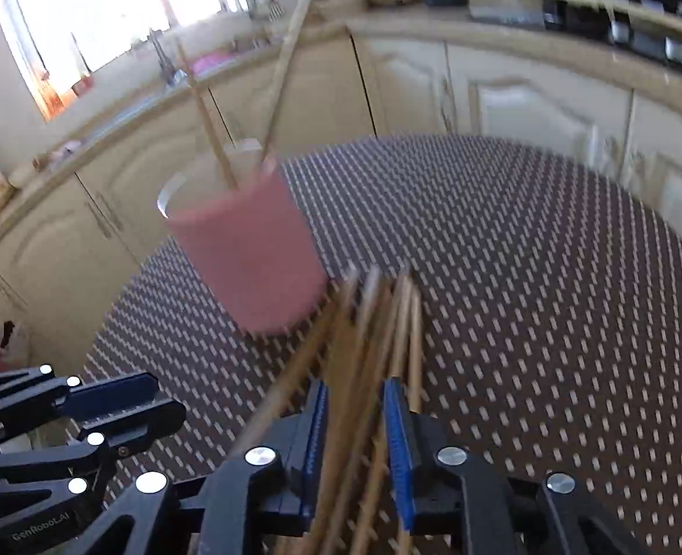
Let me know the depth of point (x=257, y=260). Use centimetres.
21.4 cm
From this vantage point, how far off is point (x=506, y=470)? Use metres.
0.152 m
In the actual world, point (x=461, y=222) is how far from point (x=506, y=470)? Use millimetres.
201 mm
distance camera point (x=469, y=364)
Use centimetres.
20.1 cm
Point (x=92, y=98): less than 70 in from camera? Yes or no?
yes
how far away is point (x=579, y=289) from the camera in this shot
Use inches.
8.4 in
